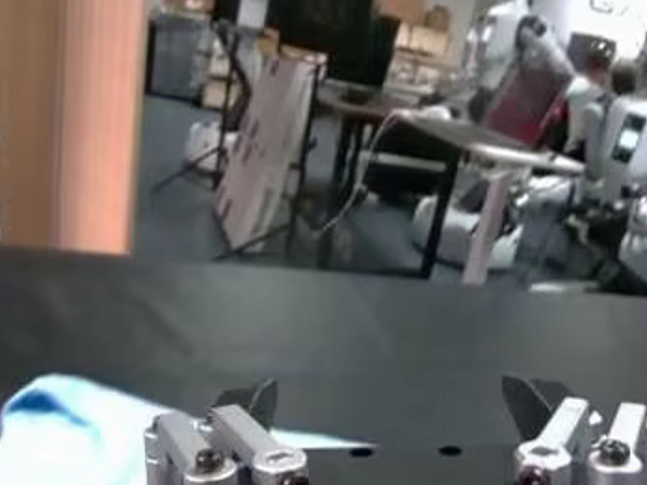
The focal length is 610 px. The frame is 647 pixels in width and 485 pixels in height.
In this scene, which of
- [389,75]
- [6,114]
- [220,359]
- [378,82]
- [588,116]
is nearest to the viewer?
[220,359]

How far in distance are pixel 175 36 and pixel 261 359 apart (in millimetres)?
5529

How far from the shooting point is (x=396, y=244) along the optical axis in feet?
10.843

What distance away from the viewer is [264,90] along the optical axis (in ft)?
9.097

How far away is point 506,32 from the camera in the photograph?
282.8cm

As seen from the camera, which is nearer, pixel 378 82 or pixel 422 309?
pixel 422 309

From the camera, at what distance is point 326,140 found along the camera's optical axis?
2694 millimetres

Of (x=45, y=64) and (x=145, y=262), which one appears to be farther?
(x=45, y=64)

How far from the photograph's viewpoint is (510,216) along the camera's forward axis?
6.950ft

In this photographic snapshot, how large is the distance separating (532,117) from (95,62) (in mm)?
1237

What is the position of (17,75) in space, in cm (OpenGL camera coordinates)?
(-80.7, 44.3, -167.6)

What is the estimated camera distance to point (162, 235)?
111.13 inches

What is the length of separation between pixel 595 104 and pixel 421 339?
1857 mm

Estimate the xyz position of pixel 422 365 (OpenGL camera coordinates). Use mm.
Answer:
(83, -101, -498)

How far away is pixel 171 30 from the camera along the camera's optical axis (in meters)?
5.510

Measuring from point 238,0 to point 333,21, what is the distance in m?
0.935

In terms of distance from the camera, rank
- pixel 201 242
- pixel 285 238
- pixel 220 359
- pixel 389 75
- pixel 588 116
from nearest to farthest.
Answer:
pixel 220 359 < pixel 588 116 < pixel 285 238 < pixel 201 242 < pixel 389 75

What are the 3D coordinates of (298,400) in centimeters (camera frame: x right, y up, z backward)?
(-1.6, -10.9, -42.4)

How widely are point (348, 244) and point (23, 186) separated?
1.685 metres

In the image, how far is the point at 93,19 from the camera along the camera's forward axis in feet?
4.998

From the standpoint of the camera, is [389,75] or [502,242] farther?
[389,75]

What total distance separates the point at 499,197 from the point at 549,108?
30.4 centimetres

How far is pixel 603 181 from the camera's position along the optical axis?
199.2cm
